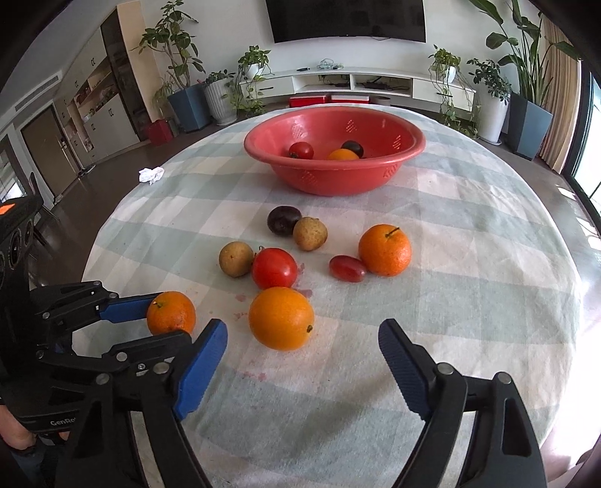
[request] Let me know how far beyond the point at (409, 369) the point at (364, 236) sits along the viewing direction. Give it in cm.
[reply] 8.7 cm.
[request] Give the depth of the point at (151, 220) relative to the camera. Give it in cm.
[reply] 25.4 cm.
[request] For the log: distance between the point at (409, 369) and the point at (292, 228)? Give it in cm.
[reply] 14.3 cm.
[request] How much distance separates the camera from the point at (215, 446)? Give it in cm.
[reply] 9.9 cm.
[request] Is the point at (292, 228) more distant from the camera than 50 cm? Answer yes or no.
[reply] No.
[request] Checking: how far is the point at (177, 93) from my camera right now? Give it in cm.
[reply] 166.6 cm.
